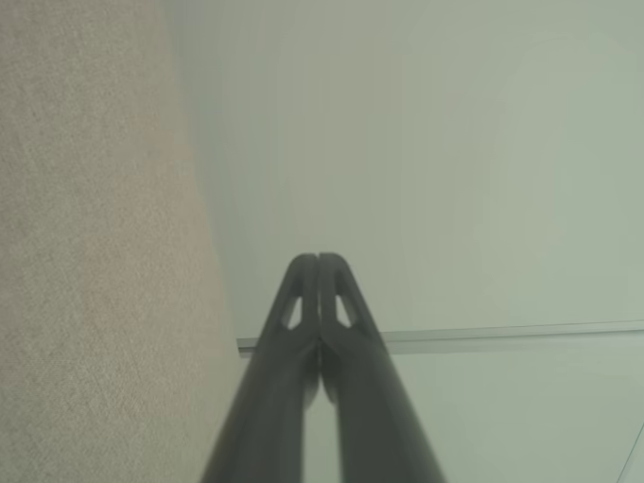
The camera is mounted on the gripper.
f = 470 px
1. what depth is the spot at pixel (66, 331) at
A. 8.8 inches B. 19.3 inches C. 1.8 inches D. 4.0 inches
A. 8.8 inches
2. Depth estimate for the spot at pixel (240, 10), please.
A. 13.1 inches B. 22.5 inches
B. 22.5 inches
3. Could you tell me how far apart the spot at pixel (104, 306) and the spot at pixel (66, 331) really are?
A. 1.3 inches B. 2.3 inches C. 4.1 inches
A. 1.3 inches
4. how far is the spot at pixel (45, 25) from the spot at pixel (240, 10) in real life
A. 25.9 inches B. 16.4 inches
B. 16.4 inches
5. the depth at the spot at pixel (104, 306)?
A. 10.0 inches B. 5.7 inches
A. 10.0 inches
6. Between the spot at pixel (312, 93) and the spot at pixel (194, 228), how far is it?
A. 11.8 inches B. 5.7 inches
A. 11.8 inches
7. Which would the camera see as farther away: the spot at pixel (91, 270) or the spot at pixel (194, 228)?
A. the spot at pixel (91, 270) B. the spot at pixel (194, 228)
B. the spot at pixel (194, 228)
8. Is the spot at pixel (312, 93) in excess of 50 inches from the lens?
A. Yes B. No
B. No
